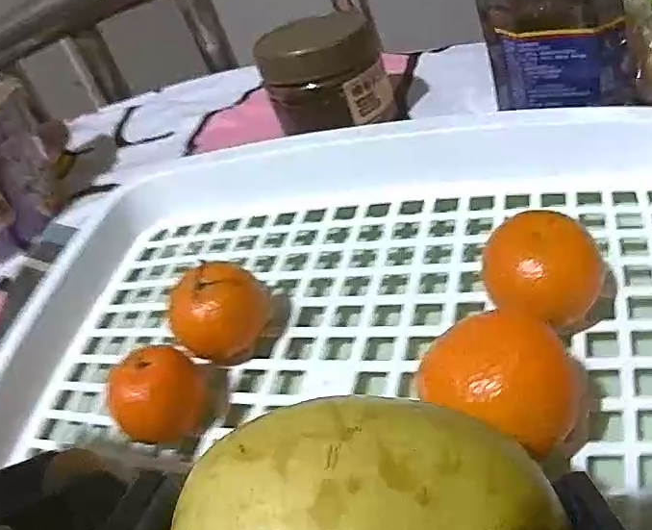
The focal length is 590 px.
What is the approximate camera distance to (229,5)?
158.1 cm

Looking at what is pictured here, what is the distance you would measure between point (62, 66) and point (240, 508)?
4.308 ft

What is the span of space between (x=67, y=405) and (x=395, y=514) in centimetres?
20.7

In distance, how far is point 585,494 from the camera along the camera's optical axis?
97mm

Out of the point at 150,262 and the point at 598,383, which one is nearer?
the point at 598,383

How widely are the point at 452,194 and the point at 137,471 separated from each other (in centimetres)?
17.6

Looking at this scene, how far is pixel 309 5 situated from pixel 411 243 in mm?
1468

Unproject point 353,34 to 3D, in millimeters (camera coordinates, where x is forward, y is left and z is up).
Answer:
(313, -14, 129)

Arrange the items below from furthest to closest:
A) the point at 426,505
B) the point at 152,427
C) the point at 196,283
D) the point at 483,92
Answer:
the point at 483,92 → the point at 196,283 → the point at 152,427 → the point at 426,505

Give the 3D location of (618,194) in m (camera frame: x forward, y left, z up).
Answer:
(0.228, -0.123, 0.032)

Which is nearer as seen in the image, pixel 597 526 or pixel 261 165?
pixel 597 526

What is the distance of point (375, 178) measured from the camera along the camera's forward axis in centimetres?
27.6

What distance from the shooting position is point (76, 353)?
266 mm

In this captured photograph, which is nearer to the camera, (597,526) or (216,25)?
(597,526)

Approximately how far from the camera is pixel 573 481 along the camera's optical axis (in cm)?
10.2

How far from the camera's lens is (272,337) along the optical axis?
0.230m

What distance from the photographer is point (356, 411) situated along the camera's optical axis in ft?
0.317

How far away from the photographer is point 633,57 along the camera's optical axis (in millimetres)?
251

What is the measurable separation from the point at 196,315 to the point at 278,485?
13.5 cm

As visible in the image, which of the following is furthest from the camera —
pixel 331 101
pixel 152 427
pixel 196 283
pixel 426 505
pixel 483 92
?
pixel 483 92

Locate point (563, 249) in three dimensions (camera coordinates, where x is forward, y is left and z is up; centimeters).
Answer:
(17.4, -7.3, 0.6)

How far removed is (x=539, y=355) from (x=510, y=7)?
173 mm

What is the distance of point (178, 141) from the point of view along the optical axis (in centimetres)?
44.6
